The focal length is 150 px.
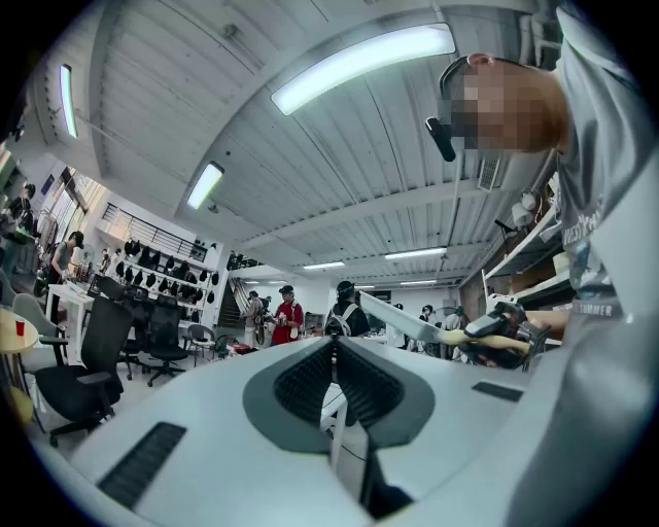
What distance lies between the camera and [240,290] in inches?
225.49

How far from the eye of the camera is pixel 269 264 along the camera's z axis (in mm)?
4752

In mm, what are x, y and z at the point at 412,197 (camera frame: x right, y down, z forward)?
(1139, -935, 1939)

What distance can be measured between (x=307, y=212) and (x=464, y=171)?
99.19 inches

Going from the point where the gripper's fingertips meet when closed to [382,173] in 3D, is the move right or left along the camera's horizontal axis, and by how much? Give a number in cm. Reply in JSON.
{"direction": "right", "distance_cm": 65.5}

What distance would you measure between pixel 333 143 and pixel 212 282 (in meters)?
3.418

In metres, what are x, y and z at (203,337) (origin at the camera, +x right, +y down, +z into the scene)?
(-2.558, 1.477, 2.430)

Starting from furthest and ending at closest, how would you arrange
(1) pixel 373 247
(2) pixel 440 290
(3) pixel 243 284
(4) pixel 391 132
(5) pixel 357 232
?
(3) pixel 243 284, (2) pixel 440 290, (1) pixel 373 247, (5) pixel 357 232, (4) pixel 391 132

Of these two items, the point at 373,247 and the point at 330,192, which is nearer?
the point at 330,192

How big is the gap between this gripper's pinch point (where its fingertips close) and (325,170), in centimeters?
214.6

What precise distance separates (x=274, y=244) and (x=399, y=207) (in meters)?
3.148

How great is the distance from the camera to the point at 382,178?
1876 millimetres

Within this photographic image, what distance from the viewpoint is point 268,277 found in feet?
17.975

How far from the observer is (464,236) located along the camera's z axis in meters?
2.836

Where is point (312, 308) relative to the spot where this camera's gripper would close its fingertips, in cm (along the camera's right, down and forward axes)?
(-69.2, 160.2, 549.2)

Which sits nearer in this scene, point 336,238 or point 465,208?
point 465,208

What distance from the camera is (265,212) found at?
2763 millimetres

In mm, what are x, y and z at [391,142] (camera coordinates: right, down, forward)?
(660, -1320, 1377)

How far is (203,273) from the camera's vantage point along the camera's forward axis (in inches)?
107.12

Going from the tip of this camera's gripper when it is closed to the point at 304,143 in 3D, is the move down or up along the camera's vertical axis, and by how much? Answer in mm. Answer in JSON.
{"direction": "up", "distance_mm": 1408}

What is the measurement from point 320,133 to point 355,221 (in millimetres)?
1699

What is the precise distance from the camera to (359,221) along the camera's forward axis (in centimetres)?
283.8

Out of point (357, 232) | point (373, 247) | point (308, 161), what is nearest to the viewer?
point (308, 161)

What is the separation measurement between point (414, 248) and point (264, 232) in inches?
145.31

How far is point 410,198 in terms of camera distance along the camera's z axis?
6.410 feet

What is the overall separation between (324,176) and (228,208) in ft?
6.678

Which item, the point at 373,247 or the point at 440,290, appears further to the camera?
the point at 440,290
